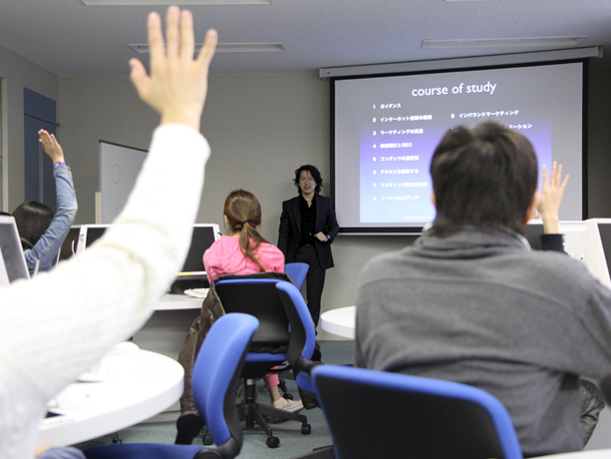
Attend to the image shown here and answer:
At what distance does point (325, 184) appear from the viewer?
5892 mm

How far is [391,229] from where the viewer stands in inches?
220

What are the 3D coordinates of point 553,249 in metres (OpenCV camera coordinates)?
(0.85, 0.07, 1.93)

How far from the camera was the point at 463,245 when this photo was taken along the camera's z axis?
3.31 feet

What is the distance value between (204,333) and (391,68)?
12.2 ft

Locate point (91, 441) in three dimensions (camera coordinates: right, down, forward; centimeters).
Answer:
(-116, 115, 298)

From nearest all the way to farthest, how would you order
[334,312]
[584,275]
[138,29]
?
1. [584,275]
2. [334,312]
3. [138,29]

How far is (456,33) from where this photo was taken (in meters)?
4.70

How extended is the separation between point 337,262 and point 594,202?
8.68 feet

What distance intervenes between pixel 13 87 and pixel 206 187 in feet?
6.84

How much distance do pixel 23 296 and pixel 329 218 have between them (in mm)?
4993

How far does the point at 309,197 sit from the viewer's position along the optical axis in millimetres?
5549

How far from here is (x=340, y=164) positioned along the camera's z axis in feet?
18.7

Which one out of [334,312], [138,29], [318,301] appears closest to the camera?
[334,312]

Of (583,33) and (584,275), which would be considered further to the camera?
(583,33)

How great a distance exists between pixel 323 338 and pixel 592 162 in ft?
10.7

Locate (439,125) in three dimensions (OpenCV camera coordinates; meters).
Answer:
(1.30, -1.01, 5.42)

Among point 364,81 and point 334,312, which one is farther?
point 364,81

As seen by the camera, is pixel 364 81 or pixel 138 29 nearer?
pixel 138 29

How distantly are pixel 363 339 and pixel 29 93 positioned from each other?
5412 millimetres

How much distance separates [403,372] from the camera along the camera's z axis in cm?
103

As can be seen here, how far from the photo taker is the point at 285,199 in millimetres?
6012

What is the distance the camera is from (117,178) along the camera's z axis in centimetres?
528
